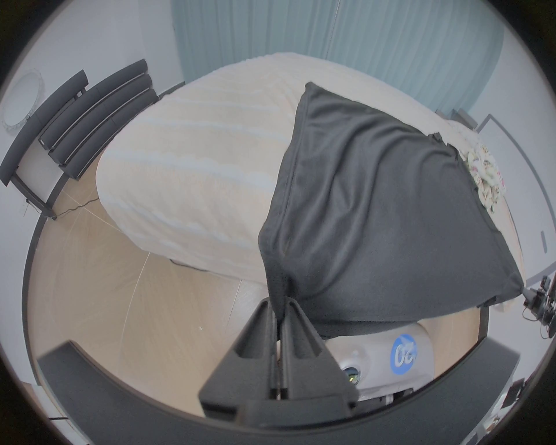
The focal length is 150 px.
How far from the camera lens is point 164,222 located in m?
0.163

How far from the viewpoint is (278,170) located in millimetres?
152

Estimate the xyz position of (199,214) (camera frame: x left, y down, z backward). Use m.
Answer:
(0.082, -0.009, -0.148)

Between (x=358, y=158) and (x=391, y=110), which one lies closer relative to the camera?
(x=358, y=158)

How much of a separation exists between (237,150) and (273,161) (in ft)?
0.141

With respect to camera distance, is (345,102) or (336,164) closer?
(336,164)

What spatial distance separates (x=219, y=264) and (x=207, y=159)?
0.530 ft

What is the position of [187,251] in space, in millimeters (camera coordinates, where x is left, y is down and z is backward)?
(145, 47, -221)

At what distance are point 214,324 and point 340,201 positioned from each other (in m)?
0.536

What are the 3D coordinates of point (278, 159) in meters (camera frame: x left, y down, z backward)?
(-0.002, -0.069, -0.158)

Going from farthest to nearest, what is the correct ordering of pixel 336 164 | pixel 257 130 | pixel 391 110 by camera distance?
pixel 391 110
pixel 257 130
pixel 336 164

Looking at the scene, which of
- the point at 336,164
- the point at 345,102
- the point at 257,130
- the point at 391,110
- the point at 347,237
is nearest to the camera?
the point at 347,237

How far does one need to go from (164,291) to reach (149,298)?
0.250 ft

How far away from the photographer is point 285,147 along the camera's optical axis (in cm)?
16.8

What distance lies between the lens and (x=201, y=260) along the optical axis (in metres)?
0.241

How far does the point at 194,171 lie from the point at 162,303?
0.559 meters

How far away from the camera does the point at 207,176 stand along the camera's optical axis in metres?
0.142

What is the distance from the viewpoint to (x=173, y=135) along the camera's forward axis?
165 millimetres

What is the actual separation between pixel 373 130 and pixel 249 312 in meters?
0.570

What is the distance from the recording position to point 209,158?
14.9 cm

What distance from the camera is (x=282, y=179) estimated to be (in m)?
0.147

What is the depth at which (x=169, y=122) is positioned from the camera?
0.179 meters

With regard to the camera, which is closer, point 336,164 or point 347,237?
point 347,237
